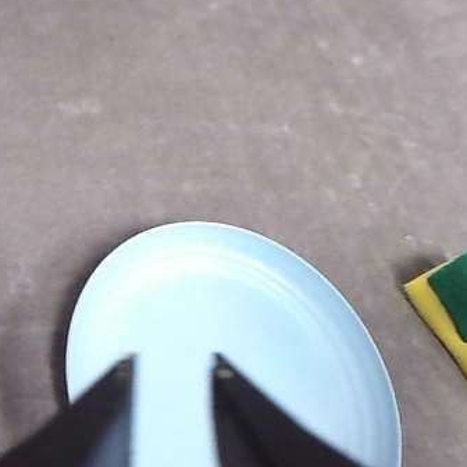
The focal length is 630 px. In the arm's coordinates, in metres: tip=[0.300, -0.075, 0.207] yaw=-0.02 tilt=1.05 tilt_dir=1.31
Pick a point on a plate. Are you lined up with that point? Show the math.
Plate: at (188, 291)
Going straight down, the gripper lands at: (178, 398)
Offset right in the picture ≈ 0.086 m
Offset up in the picture ≈ 0.160 m
Picture right, in the arm's axes = (cos(yaw), sin(yaw)) = (cos(-0.02), sin(-0.02)) = (1.000, -0.020)
Picture up, in the arm's axes = (-sin(yaw), cos(yaw)) = (0.020, 1.000)
Move = offset right × picture right + offset up × picture up = 0.086 × (1.000, -0.020) + 0.160 × (0.020, 1.000) = (0.089, 0.158) m
Goal = tip + move = (0.300, -0.075) + (0.089, 0.158) = (0.389, 0.083) m
Distance to move = √(0.089² + 0.158²) = 0.181 m
Lined up (within 0.02 m)? 0.181 ≥ 0.02, so no
